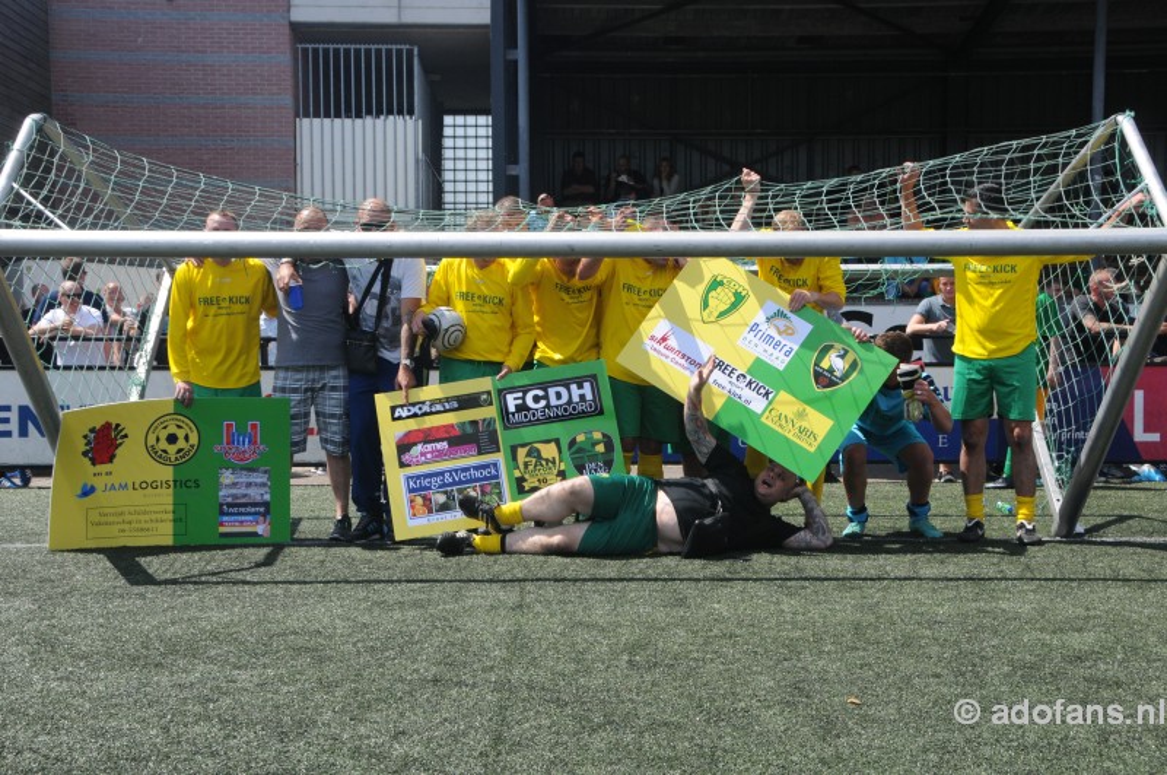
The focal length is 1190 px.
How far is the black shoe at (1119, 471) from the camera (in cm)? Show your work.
Edges: (1099, 471), (1135, 473)
True size across the line of sight ≈ 30.8 cm
Size in the image = sqrt((1135 - 1099)^2 + (473 - 471)^2) = 36 px
Distance = focal length * true size / size in the image = 1190 * 30.8 / 36 = 1018.1 cm
